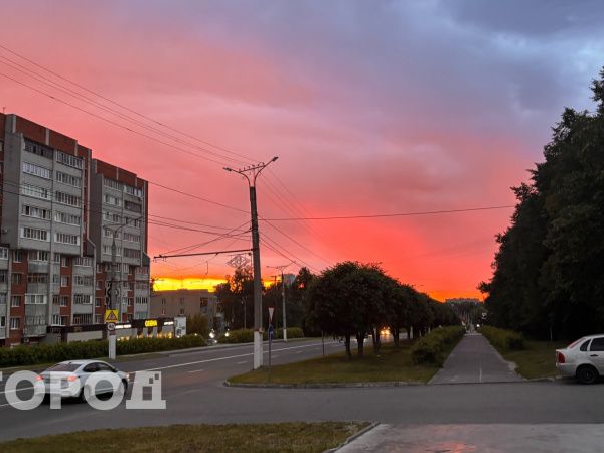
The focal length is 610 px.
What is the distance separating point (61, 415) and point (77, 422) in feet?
5.91

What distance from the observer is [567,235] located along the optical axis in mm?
26043

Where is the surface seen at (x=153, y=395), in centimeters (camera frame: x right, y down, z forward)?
(-536, 609, 2211)

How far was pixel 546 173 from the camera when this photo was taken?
48.4 m

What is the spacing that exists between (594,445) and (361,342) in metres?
27.4

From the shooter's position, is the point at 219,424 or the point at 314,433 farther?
the point at 219,424

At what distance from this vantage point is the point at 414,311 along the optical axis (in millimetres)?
48981

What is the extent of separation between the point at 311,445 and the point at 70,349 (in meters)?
39.3

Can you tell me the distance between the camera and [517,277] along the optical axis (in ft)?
195

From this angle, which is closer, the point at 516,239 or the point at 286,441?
the point at 286,441

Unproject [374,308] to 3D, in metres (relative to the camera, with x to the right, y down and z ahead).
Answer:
(3.96, 4.46, 33.44)

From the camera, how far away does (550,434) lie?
10.2 m

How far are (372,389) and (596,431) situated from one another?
10.8 meters

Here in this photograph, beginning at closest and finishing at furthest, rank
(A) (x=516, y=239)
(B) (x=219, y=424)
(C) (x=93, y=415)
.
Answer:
(B) (x=219, y=424) → (C) (x=93, y=415) → (A) (x=516, y=239)

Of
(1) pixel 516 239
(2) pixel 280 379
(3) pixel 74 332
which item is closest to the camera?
(2) pixel 280 379

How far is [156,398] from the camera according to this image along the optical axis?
21006mm

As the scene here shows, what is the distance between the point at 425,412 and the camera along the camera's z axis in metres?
14.2

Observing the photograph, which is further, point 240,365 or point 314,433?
point 240,365

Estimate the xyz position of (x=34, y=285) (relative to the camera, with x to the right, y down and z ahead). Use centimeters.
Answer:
(-3454, 761, 7887)

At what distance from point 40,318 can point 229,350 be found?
33404 millimetres

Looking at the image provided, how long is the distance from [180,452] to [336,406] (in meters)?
7.21

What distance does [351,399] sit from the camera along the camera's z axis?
17851 mm

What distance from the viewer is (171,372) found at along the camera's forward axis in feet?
111
